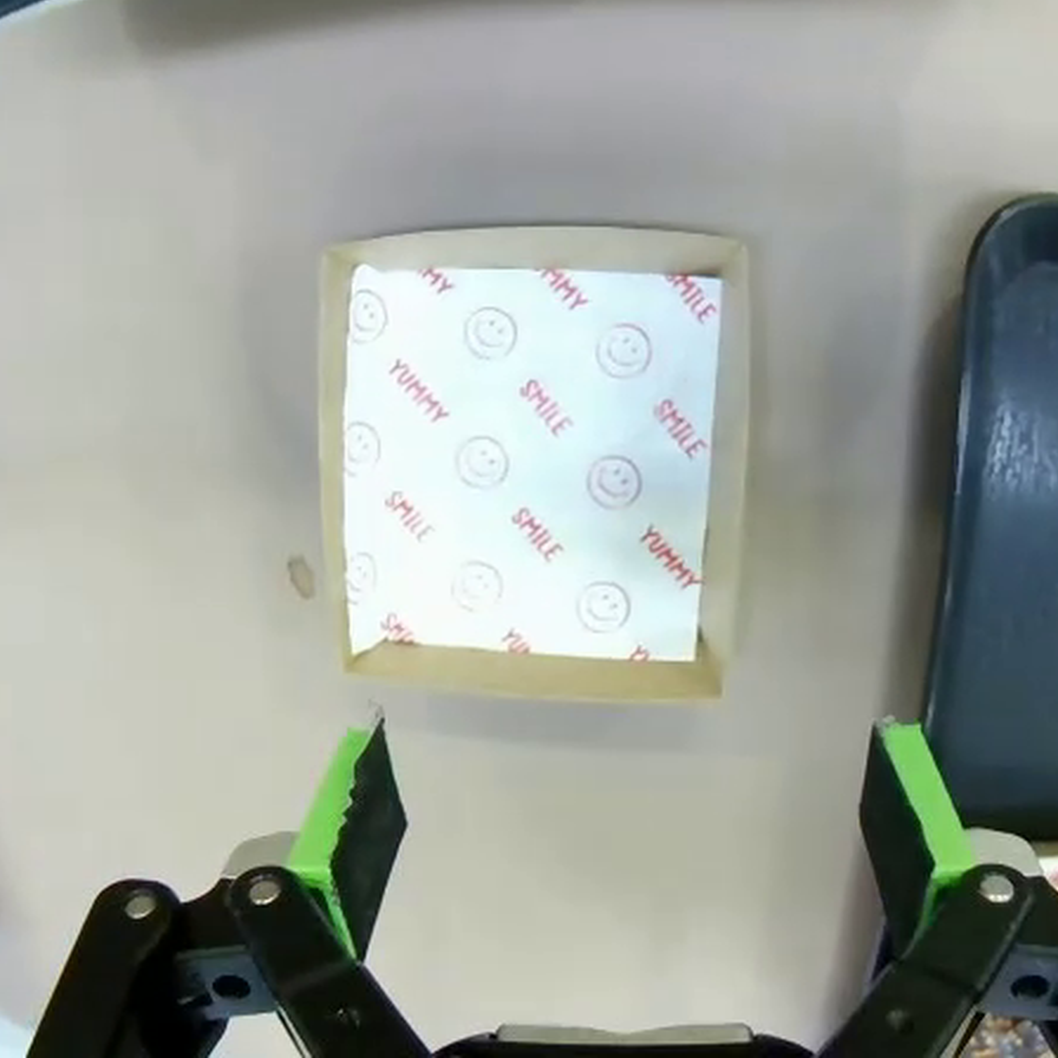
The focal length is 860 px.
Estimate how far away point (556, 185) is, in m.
0.267
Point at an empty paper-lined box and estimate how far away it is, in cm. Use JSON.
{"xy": [534, 461], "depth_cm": 28.7}
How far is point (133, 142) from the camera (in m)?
0.276
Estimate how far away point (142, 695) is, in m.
0.328
